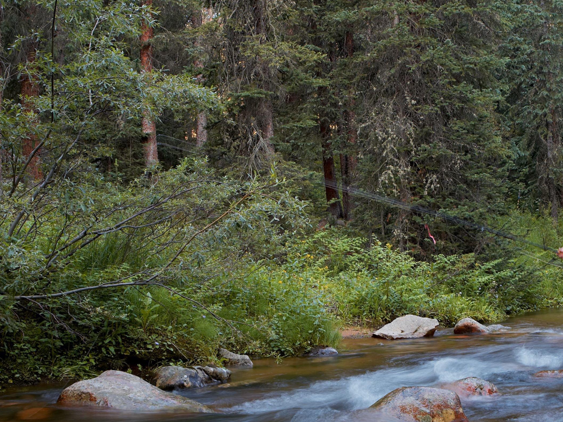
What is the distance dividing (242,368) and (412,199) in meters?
7.93

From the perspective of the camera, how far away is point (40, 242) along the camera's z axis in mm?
7760

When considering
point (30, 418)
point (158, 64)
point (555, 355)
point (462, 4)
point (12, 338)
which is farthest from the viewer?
point (158, 64)

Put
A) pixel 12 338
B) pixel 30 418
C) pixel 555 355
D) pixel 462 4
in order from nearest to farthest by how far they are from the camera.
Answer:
pixel 30 418 → pixel 12 338 → pixel 555 355 → pixel 462 4

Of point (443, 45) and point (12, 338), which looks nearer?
point (12, 338)

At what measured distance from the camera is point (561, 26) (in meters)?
25.5

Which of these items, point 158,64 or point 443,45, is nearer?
point 443,45

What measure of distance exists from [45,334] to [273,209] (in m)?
3.10

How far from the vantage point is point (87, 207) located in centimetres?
719

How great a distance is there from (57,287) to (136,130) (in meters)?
3.82

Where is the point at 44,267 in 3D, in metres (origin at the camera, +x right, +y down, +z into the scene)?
(-2.38, 0.57, 6.68)

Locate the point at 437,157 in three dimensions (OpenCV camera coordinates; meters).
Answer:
(3.77, -1.29, 15.37)

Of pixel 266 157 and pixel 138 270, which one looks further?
pixel 266 157

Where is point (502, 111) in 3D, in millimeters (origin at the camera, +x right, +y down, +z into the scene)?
(10664, -4798, 30682)

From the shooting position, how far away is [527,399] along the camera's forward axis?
6573 mm

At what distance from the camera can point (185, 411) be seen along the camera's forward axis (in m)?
6.30

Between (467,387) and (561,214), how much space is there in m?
21.3

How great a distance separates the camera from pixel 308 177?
1686 centimetres

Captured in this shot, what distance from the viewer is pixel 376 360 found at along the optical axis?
30.8ft

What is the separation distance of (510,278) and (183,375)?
10.7m

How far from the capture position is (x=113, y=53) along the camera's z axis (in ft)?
23.4

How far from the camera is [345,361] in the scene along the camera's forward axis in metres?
9.35

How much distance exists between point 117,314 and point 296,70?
11.4 metres
